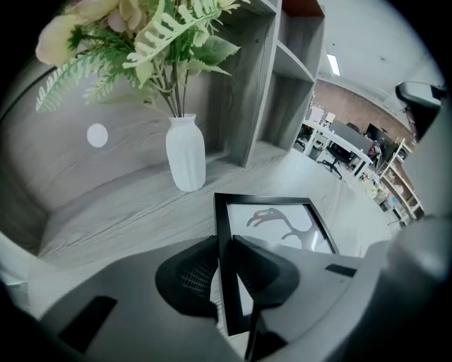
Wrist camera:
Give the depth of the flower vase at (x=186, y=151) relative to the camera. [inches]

I'd estimate 5.6 in.

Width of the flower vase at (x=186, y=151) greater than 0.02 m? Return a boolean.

true

